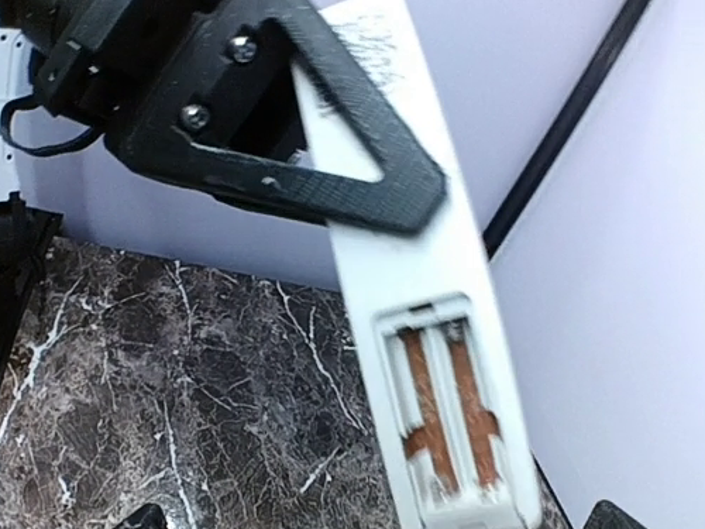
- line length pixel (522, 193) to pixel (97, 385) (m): 0.73
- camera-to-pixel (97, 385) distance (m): 0.46
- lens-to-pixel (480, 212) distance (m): 0.85
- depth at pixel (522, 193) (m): 0.82
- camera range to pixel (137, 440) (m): 0.43
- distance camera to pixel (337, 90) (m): 0.11
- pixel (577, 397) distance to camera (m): 0.65
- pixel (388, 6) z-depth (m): 0.12
